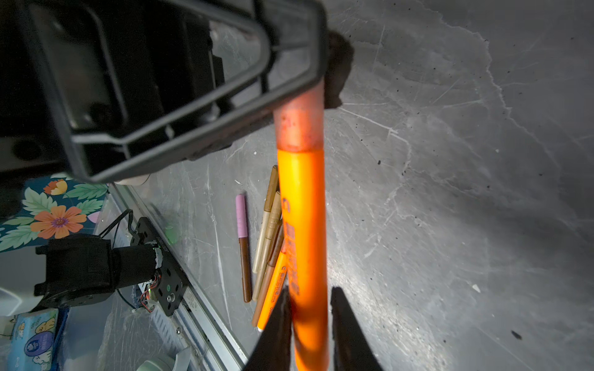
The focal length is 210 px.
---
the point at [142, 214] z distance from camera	457 mm.
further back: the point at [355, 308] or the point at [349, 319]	The point at [355, 308].
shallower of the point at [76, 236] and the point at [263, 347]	The point at [263, 347].
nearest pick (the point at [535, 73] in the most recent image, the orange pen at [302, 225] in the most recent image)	The orange pen at [302, 225] in the most recent image.
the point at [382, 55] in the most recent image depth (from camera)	232 mm.
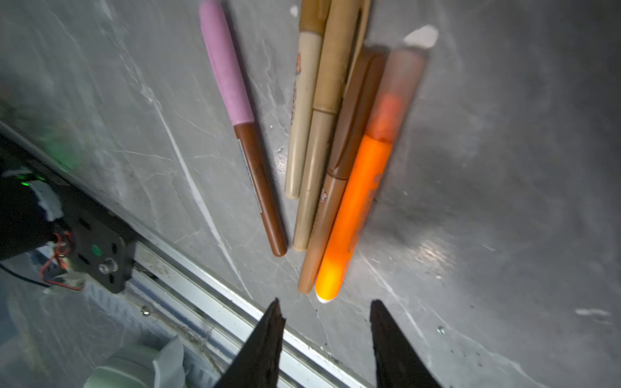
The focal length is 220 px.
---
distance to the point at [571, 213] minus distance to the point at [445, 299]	-27 mm.
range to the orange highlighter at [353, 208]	112 mm.
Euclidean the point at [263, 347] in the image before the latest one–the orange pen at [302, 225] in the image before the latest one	36 mm.
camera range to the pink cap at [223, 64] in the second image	115 mm.
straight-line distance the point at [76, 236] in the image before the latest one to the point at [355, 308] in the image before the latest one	407 mm.
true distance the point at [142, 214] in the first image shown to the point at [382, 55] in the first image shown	544 mm.
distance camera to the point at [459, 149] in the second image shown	104 mm.
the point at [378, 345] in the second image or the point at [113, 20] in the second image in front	The point at [378, 345] in the second image.
